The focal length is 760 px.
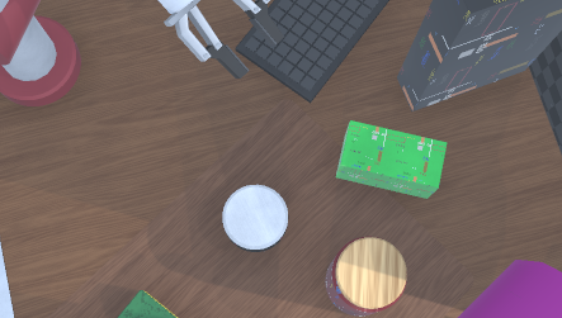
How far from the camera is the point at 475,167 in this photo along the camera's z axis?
40.46 inches

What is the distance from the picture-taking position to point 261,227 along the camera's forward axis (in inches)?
38.15

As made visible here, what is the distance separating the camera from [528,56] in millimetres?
989

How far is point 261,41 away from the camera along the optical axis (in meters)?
1.051

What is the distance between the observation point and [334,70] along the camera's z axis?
3.434ft

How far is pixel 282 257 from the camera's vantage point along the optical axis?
99.5 centimetres

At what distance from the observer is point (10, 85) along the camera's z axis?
1.012 m

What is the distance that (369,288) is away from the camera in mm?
851
